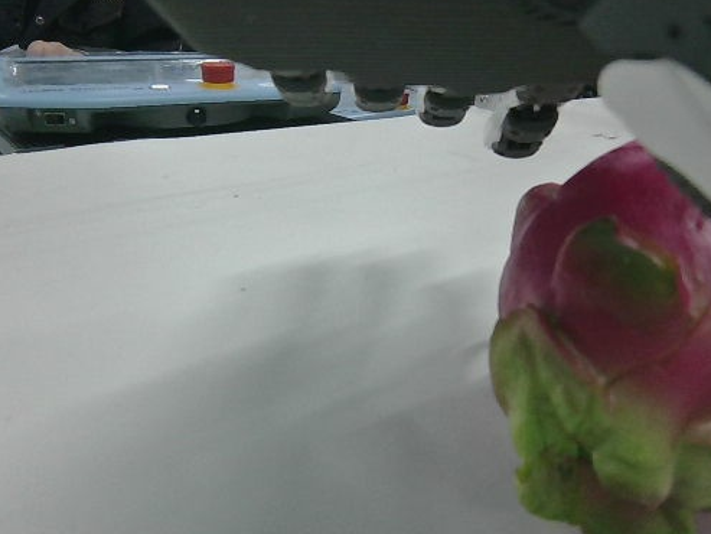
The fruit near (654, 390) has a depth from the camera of 141 mm.
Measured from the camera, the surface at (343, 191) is 413 mm away.
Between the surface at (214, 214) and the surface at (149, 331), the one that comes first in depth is the surface at (149, 331).
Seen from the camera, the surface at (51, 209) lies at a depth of 355 mm.
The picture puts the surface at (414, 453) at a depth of 204 mm.
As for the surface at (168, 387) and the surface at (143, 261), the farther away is the surface at (143, 261).
